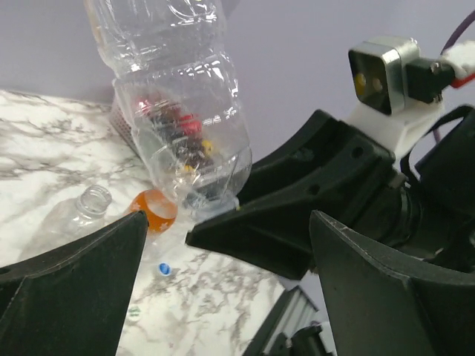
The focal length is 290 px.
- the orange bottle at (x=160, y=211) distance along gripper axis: 14.0 centimeters.
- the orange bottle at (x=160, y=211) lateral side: Left.
